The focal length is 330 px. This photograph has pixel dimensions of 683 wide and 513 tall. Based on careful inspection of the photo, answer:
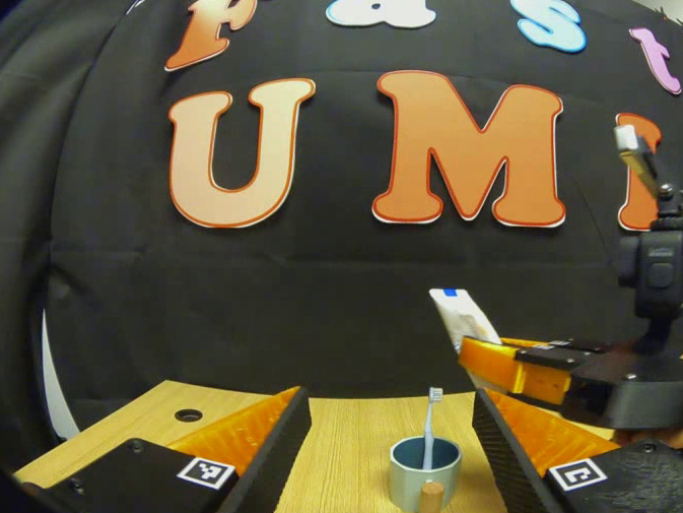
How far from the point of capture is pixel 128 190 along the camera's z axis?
1.911 ft

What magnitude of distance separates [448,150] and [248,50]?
482 mm

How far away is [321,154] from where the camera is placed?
0.538 m

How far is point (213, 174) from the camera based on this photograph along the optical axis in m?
0.563

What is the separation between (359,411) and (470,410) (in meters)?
0.205

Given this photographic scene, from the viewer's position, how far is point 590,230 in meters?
0.509

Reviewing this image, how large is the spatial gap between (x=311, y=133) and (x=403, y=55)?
25.9 cm

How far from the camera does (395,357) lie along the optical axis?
583 mm

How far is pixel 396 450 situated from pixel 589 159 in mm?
686

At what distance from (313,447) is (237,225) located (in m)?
0.440

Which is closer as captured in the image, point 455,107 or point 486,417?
point 486,417

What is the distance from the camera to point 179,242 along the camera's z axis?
58.1cm

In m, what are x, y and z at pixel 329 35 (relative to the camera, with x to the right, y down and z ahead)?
(-0.046, -0.503, 0.513)

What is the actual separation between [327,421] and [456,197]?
503 millimetres

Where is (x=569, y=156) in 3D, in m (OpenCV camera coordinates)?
(0.459, -0.235, 0.515)

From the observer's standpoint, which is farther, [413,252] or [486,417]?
[413,252]

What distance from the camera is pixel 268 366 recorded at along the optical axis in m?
0.598

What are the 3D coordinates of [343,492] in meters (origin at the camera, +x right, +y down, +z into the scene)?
(-0.013, 0.337, 0.309)

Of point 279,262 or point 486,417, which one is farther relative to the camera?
point 279,262

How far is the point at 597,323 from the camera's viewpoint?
0.500 meters

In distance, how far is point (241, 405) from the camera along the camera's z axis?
54.9 centimetres
